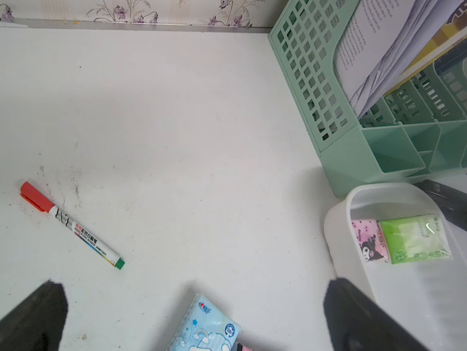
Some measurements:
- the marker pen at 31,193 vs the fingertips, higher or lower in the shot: higher
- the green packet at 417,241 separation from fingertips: 16.7 inches
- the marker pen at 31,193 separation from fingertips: 11.3 inches
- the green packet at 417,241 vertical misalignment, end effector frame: down: 8.1 inches
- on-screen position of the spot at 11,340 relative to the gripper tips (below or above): below
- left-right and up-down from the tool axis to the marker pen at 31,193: left: 7.4 inches, down: 4.2 inches
